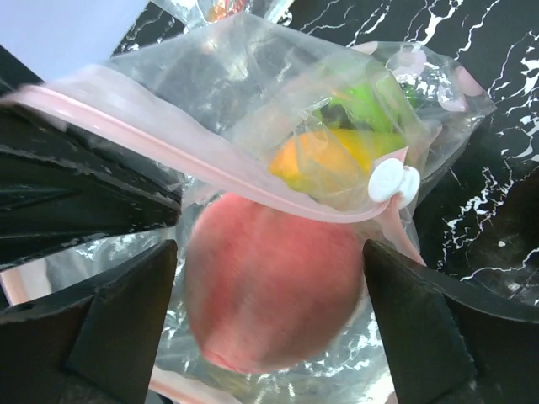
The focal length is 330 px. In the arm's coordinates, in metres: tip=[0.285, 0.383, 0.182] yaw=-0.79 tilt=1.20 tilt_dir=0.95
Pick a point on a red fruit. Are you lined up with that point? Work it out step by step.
Red fruit: at (274, 277)
Going straight down, the gripper lands at: (268, 248)
Error right in the picture ≈ 0.011 m
Error up in the picture ≈ -0.015 m
Picture right, in the arm's axes = (cos(yaw), sin(yaw)) = (cos(-0.79), sin(-0.79)) = (0.704, -0.710)
Picture up, in the arm's axes = (-sin(yaw), cos(yaw)) = (0.710, 0.704)
Move = error right · picture right + error up · picture up = 0.011 · (0.704, -0.710) + (-0.015) · (0.710, 0.704) = (-0.003, -0.018) m
Goal = tip + move = (0.285, 0.383) + (-0.003, -0.018) = (0.282, 0.365) m
Length of the move = √((-0.003)² + (-0.018)²) = 0.018 m
Lined up (within 0.02 m)? 0.018 < 0.02, so yes
